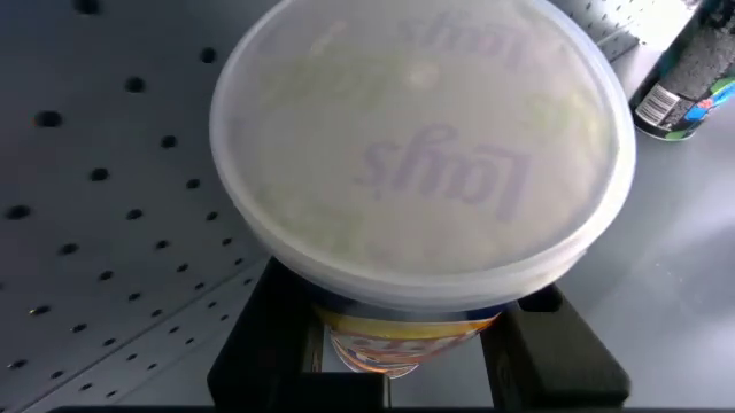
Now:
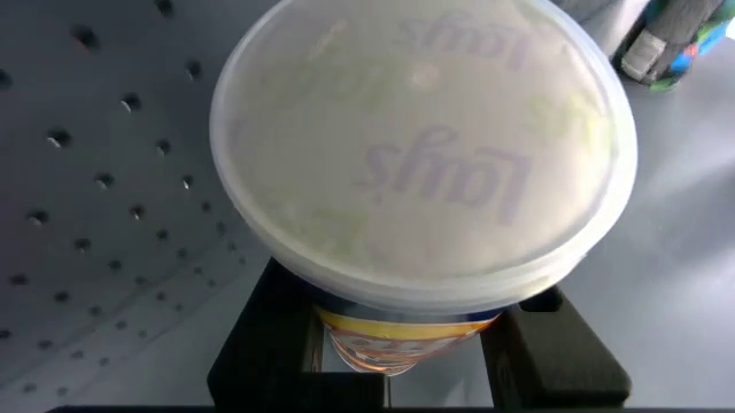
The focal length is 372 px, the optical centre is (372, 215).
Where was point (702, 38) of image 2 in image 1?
[716, 93]
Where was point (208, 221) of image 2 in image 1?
[226, 255]
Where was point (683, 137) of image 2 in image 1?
[699, 187]
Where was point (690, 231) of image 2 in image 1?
[711, 284]
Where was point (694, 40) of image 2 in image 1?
[708, 95]
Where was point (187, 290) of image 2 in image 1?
[199, 323]
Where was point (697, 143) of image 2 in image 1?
[714, 195]
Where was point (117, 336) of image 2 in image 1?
[126, 368]
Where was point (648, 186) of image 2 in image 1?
[665, 236]
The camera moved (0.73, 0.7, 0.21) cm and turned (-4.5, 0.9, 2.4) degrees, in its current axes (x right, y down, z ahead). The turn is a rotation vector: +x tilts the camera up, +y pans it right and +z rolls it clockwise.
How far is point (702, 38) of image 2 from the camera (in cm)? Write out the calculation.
Match in image 1: (716, 93)
Lens distortion: small
Without the rotation = (716, 93) rotated by (4.5, -0.9, -2.4) degrees = (710, 47)
Shift in y = 47 - 38 = 9 px, too small to triangulate
Estimated depth ~ 30.2 cm
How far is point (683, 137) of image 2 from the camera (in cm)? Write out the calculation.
Match in image 1: (699, 187)
Lens distortion: small
Without the rotation = (699, 187) rotated by (4.5, -0.9, -2.4) degrees = (690, 144)
Shift in x = 690 - 683 = 7 px, too small to triangulate
Estimated depth ~ 33.4 cm
